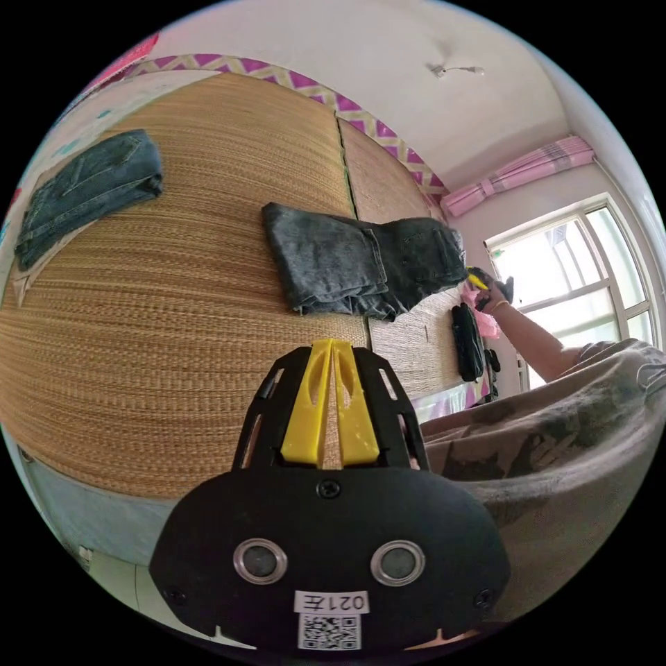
front-most of the spot at (422,327), the spot at (252,327):
the spot at (252,327)
direct distance the spot at (276,186)–the spot at (304,288):
0.41 meters
depth reading for the spot at (223,226):
0.39 meters
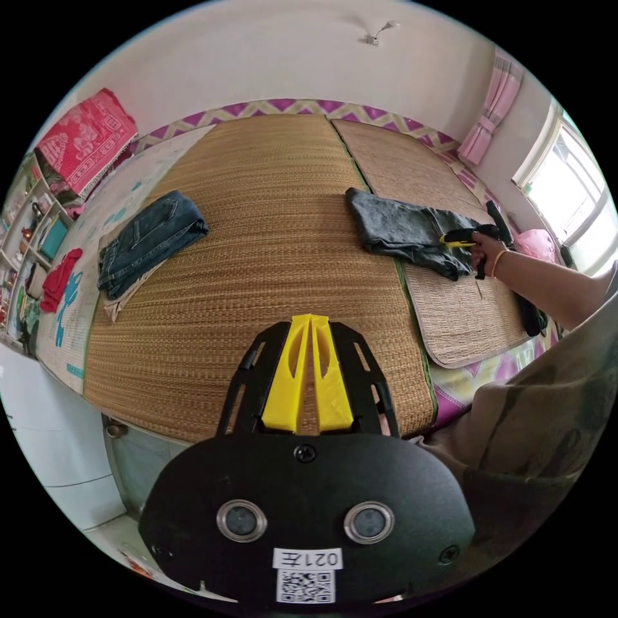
front-most of the spot at (461,322), the spot at (426,187):
the spot at (461,322)
direct distance the spot at (426,187)–the spot at (402,315):
1.01 meters
depth reading for the spot at (208,304):
0.47 meters
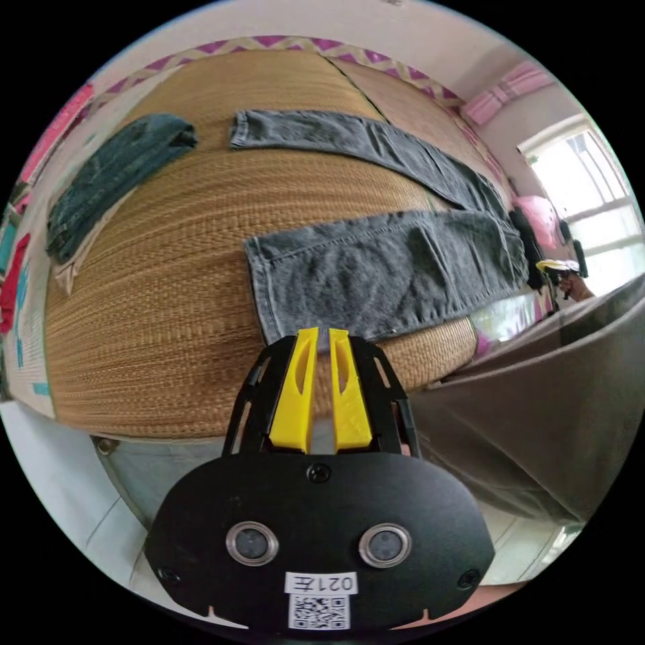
front-most of the spot at (377,167), the spot at (264,297):
the spot at (264,297)
direct distance the spot at (371,306)–the spot at (264,297):
0.19 meters
depth reading for the spot at (320,204):
0.35 meters
